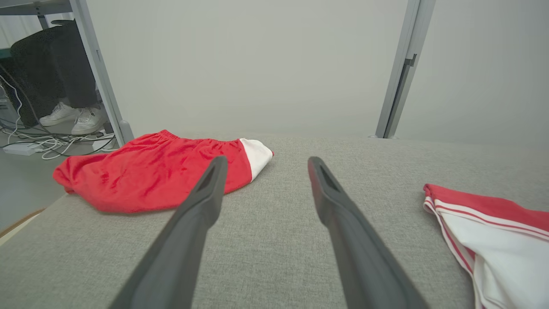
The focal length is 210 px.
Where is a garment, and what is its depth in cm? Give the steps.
Location: (136, 179)
Edges: (77, 193), (261, 143)
Size in the image = sqrt((261 - 77)**2 + (193 - 143)**2) = 191 px
True size ~ 25.2 cm
Distance from the camera = focal length * true size / size in the image = 210 * 25.2 / 191 = 27.7 cm
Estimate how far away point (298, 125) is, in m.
0.740
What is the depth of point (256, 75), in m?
0.674
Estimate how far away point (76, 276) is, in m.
0.185
